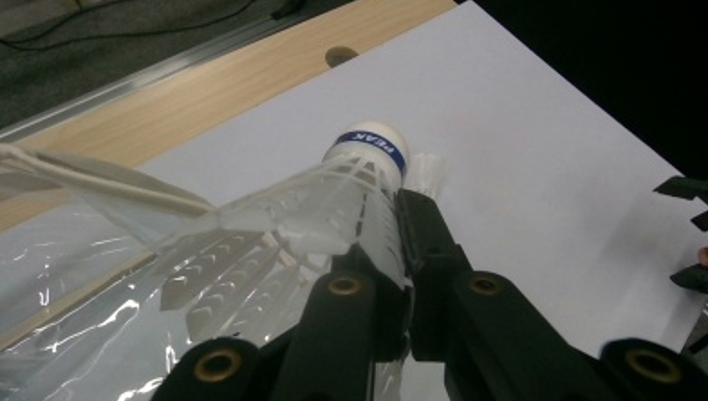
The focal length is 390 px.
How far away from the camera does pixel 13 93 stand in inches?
43.94

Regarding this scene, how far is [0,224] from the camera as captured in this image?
344mm

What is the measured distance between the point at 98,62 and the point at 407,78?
1.145 metres

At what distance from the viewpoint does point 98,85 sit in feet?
3.866

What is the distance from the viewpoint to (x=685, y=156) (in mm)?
633

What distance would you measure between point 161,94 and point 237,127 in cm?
10.7

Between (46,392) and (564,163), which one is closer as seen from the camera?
(46,392)

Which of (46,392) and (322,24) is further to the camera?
(322,24)

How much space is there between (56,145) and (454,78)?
471 mm

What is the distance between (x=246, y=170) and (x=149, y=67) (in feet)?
3.491

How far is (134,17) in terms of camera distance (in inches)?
51.49

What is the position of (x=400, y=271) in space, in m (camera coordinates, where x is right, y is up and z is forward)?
(0.010, -0.015, 0.084)

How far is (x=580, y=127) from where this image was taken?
532 millimetres

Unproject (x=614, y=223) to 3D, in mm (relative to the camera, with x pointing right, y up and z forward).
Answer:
(315, -27, 470)

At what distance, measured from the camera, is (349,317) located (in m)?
0.064

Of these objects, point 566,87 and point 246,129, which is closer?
point 246,129

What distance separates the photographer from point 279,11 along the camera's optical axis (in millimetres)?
1431
